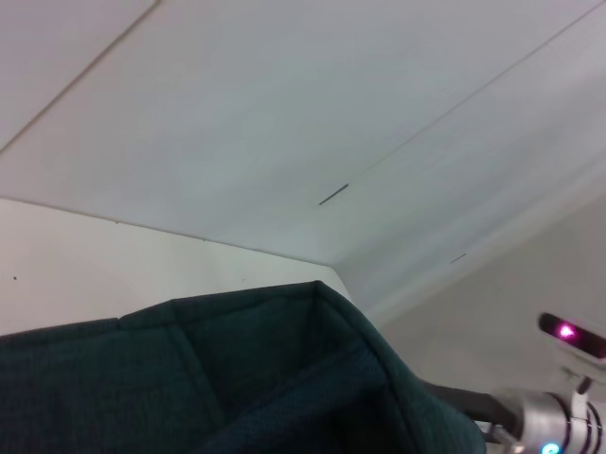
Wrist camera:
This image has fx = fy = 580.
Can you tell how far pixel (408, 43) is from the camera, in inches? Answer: 17.9
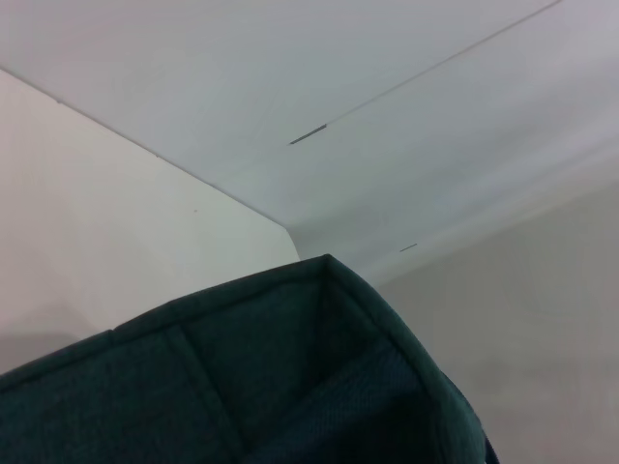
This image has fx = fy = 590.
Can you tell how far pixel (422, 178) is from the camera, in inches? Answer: 33.5
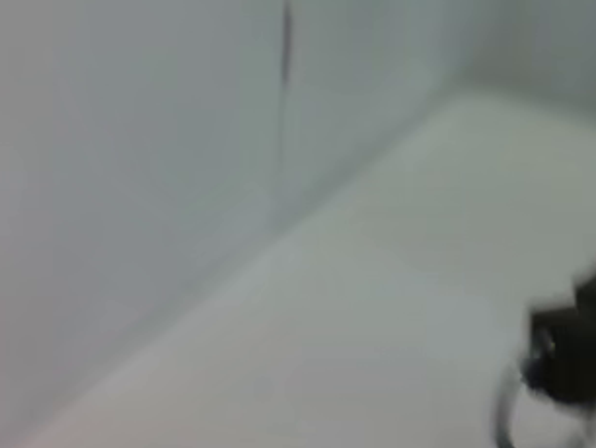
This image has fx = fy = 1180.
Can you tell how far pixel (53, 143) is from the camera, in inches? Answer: 18.5
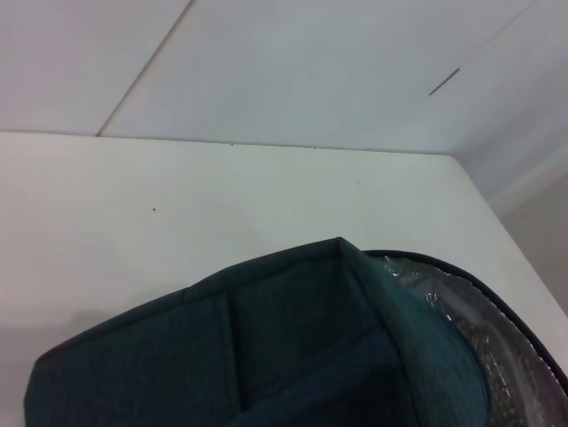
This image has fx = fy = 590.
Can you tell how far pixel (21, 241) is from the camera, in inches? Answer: 14.3
